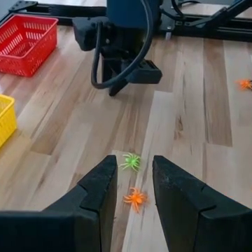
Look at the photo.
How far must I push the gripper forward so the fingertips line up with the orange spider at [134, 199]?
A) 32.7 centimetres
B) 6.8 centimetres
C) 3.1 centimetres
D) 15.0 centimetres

D

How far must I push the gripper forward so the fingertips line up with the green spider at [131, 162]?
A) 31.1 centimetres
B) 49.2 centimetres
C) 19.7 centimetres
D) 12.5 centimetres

C

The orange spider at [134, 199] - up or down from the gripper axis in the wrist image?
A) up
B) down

B

